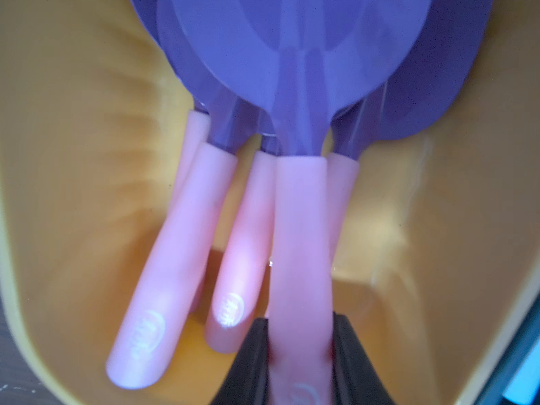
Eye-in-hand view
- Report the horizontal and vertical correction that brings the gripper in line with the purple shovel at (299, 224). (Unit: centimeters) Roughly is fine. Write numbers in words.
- Left by zero centimetres, up by five centimetres
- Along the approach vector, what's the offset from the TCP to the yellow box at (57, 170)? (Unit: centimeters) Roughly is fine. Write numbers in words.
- Two centimetres
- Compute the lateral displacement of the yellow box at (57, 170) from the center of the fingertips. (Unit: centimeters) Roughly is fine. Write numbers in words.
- Left by nine centimetres
